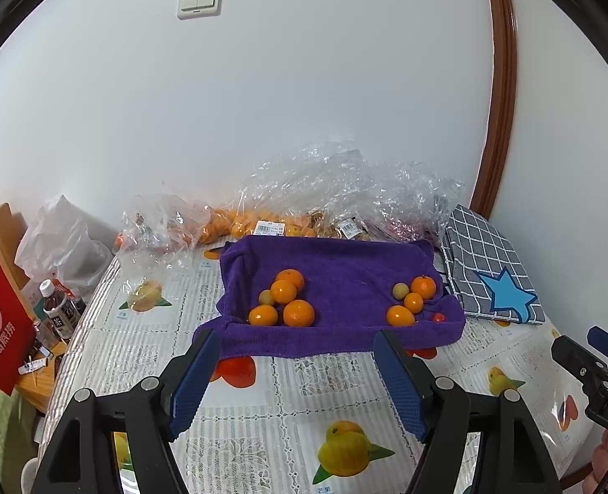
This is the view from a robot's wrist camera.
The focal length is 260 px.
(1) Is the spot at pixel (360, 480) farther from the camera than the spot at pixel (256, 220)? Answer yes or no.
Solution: No.
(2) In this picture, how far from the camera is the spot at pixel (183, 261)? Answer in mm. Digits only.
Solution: 404
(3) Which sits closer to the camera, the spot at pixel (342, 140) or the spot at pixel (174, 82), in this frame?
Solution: spot at pixel (174, 82)
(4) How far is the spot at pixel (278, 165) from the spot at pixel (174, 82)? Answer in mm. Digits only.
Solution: 300
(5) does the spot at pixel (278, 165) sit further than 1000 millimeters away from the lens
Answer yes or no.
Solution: No.
